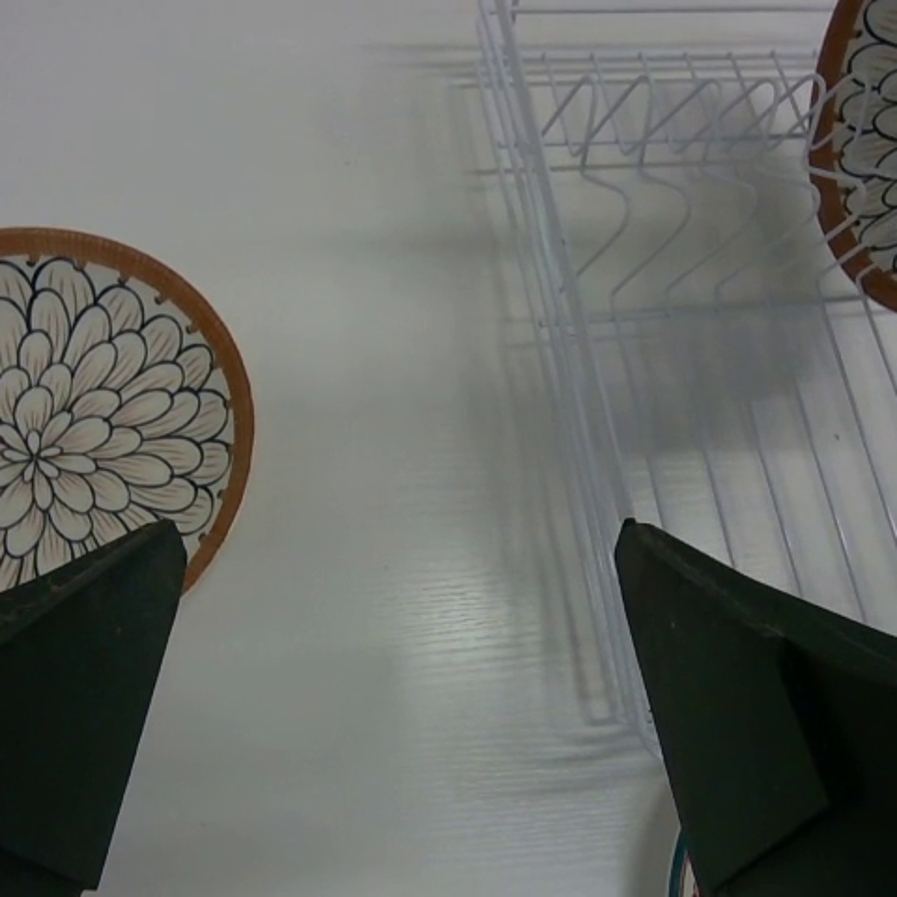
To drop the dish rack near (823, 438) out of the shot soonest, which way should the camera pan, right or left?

left

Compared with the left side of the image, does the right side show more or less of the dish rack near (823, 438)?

more

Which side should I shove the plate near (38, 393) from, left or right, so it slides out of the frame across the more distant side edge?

left

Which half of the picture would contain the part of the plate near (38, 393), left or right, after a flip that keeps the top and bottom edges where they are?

right

